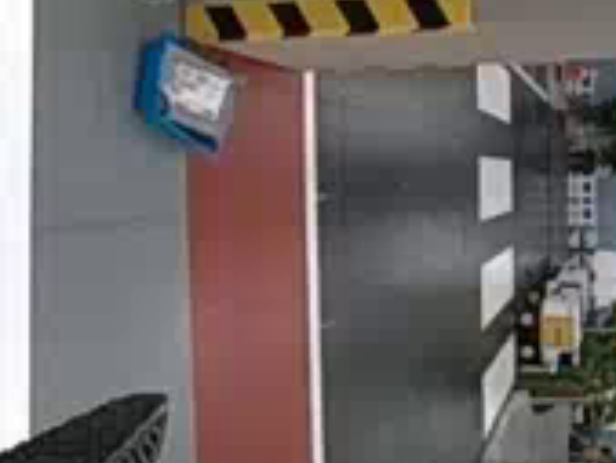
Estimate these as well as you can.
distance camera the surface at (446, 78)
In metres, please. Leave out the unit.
5.55
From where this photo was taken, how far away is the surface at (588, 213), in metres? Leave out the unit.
12.96
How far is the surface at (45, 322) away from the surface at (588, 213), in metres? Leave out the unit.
12.37
